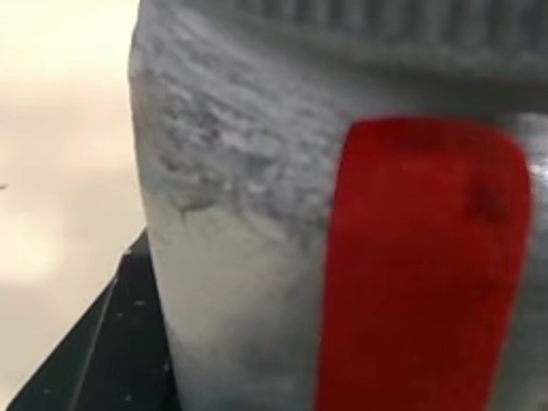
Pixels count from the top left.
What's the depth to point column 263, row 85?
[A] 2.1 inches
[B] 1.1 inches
A

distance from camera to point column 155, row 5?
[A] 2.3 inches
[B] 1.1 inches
A

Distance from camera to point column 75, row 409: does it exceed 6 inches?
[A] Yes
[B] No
B

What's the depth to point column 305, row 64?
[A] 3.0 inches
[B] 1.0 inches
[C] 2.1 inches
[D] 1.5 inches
C

